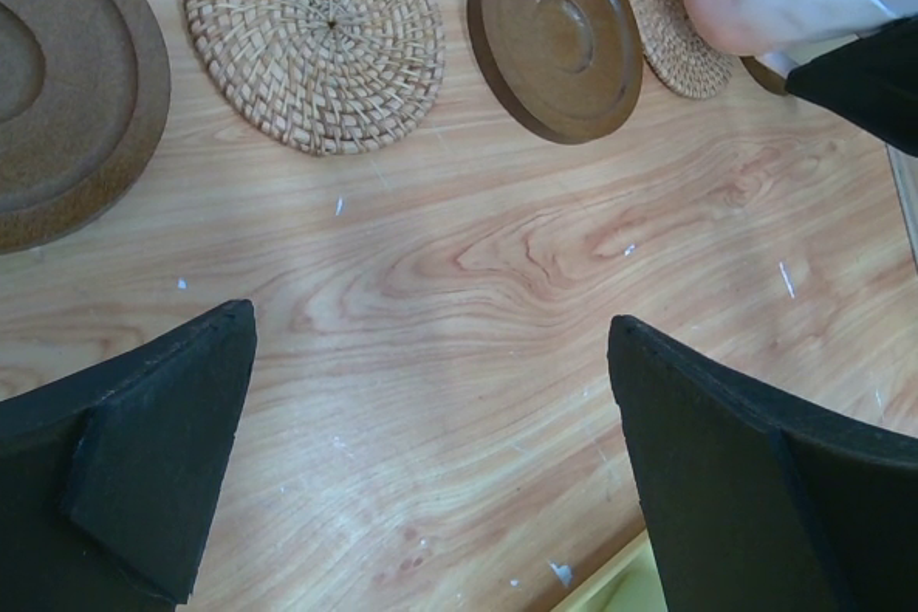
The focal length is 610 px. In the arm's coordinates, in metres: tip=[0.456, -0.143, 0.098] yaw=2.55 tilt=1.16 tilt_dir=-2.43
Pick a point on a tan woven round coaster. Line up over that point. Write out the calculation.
Tan woven round coaster: at (315, 14)
Going straight down, the gripper lands at: (311, 336)
Offset right in the picture ≈ -0.011 m
Offset up in the picture ≈ 0.120 m
Picture right, in the arm's axes = (cos(yaw), sin(yaw)) = (cos(2.55), sin(2.55)) = (-0.830, 0.558)
Picture up, in the arm's axes = (-sin(yaw), cos(yaw)) = (-0.558, -0.830)
Move = offset right × picture right + offset up × picture up = -0.011 × (-0.830, 0.558) + 0.120 × (-0.558, -0.830) = (-0.058, -0.106) m
Goal = tip + move = (0.456, -0.143) + (-0.058, -0.106) = (0.398, -0.249) m
Length of the move = √((-0.058)² + (-0.106)²) = 0.121 m
Lined up already (within 0.02 m)? 0.121 ≥ 0.02, so no
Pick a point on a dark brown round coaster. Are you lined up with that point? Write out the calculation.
Dark brown round coaster: at (48, 84)
Going straight down, the gripper lands at: (311, 336)
Offset right in the picture ≈ -0.091 m
Offset up in the picture ≈ 0.068 m
Picture right, in the arm's axes = (cos(yaw), sin(yaw)) = (cos(2.55), sin(2.55)) = (-0.830, 0.558)
Picture up, in the arm's axes = (-sin(yaw), cos(yaw)) = (-0.558, -0.830)
Move = offset right × picture right + offset up × picture up = -0.091 × (-0.830, 0.558) + 0.068 × (-0.558, -0.830) = (0.038, -0.107) m
Goal = tip + move = (0.456, -0.143) + (0.038, -0.107) = (0.494, -0.250) m
Length of the move = √(0.038² + (-0.107)²) = 0.114 m
Lined up (within 0.02 m)? 0.114 ≥ 0.02, so no
